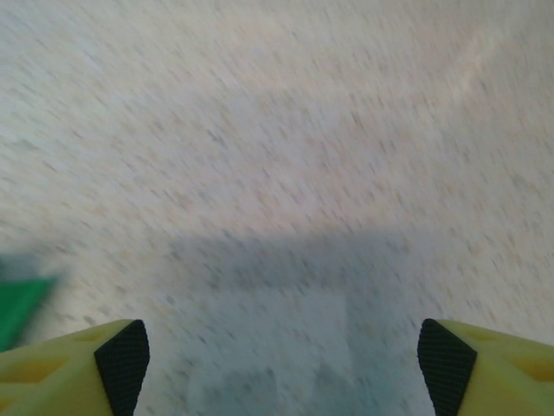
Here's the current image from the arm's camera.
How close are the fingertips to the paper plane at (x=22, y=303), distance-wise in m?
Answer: roughly 0.118 meters
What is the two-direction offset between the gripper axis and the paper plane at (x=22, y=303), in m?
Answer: left 0.108 meters / down 0.024 meters
